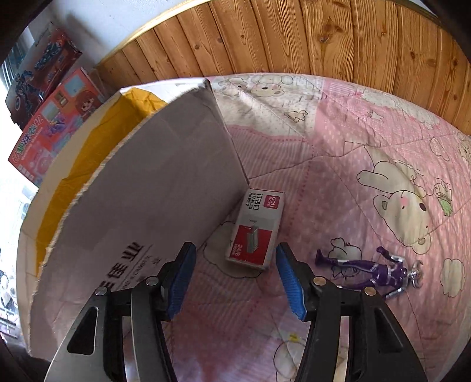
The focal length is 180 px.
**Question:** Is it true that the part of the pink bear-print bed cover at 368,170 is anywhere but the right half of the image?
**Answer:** no

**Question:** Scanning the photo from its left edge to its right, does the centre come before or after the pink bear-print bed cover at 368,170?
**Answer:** before

